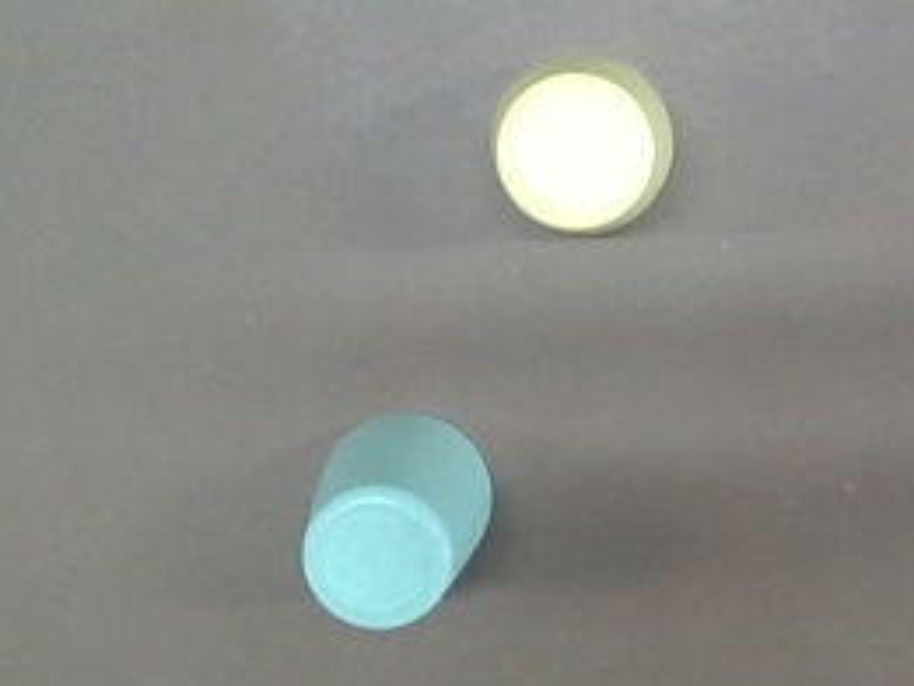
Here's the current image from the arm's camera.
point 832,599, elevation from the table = 0.0 centimetres.
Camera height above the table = 57.0 centimetres.
